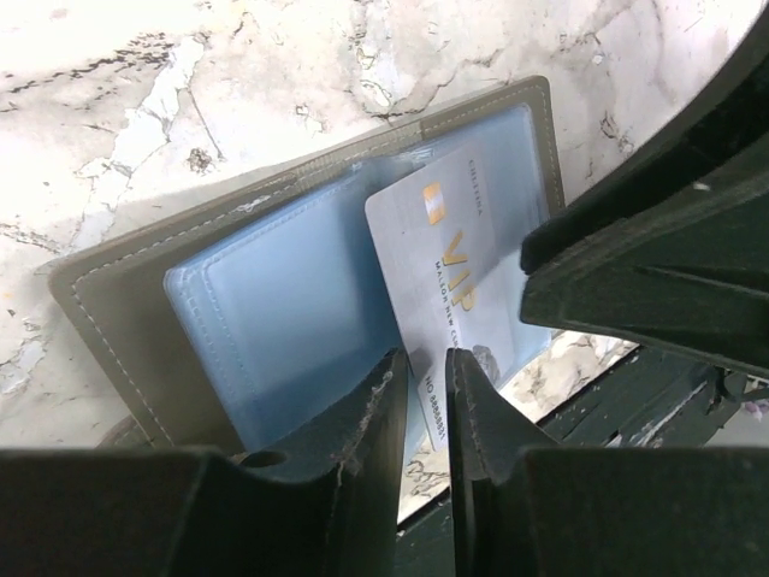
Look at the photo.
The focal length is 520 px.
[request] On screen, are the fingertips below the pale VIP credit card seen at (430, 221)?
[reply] Yes.
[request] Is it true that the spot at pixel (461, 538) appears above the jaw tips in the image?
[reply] No.
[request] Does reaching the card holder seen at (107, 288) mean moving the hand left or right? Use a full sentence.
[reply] The card holder seen at (107, 288) is positioned to the gripper's left.
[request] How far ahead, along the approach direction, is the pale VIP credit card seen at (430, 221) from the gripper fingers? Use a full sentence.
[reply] The approach-axis offset between the TCP and the pale VIP credit card seen at (430, 221) is 34 millimeters.
